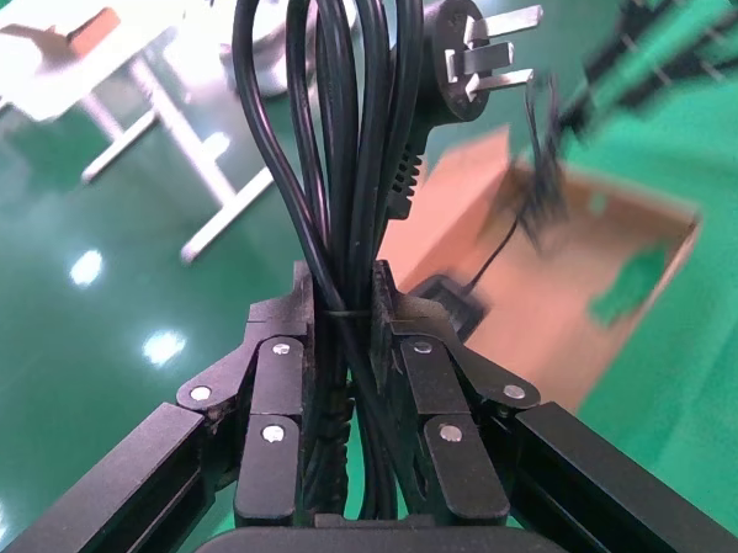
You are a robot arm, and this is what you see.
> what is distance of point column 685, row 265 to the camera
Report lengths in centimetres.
47.1 cm or so.
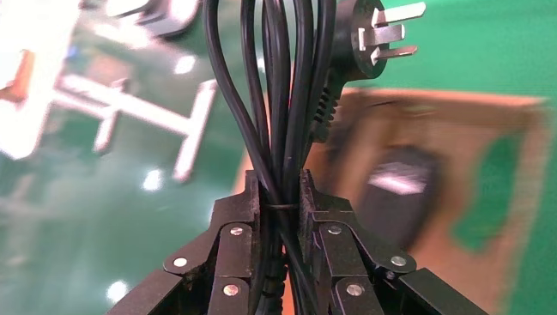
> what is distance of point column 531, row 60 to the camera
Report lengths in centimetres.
27.9 cm or so.
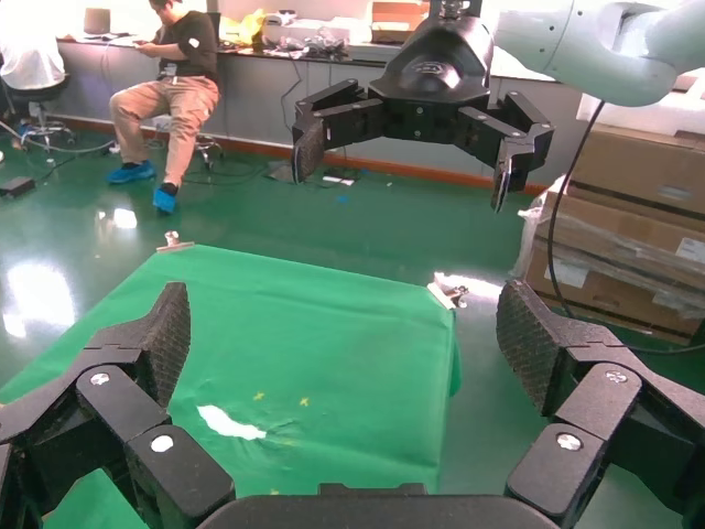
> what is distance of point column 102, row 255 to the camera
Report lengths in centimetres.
224.3 cm or so.
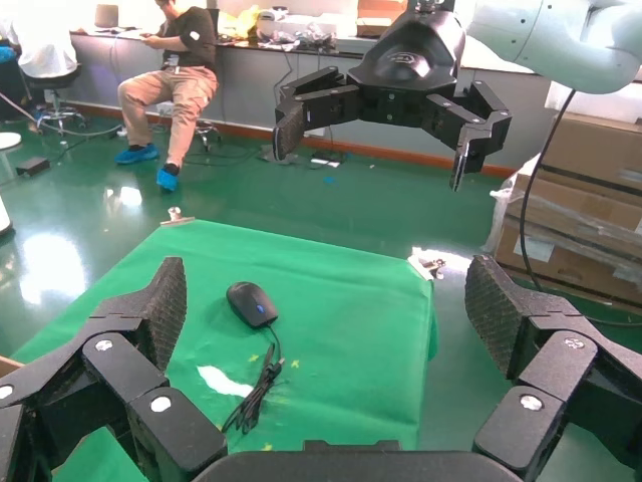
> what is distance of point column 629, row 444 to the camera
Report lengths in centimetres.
10.1 cm or so.
